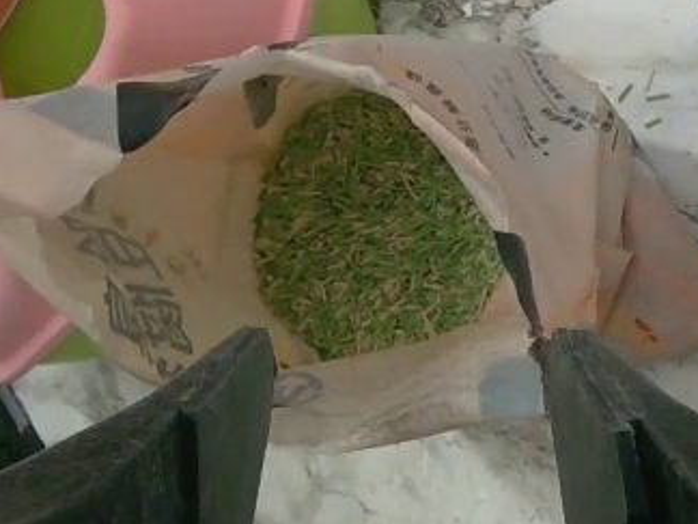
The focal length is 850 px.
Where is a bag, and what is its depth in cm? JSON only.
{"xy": [98, 158], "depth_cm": 18.3}
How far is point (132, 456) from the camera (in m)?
0.087
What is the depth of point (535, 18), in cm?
41.4
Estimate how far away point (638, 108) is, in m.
0.367
